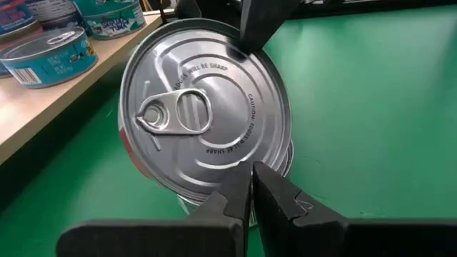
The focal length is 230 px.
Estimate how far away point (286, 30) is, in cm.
37.4
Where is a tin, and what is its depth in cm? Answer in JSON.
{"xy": [16, 16], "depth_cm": 25.9}
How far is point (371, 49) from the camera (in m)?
0.287
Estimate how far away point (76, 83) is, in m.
0.236
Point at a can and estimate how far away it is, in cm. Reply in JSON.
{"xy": [53, 56], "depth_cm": 22.4}
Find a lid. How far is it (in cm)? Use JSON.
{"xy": [205, 109], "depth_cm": 11.5}
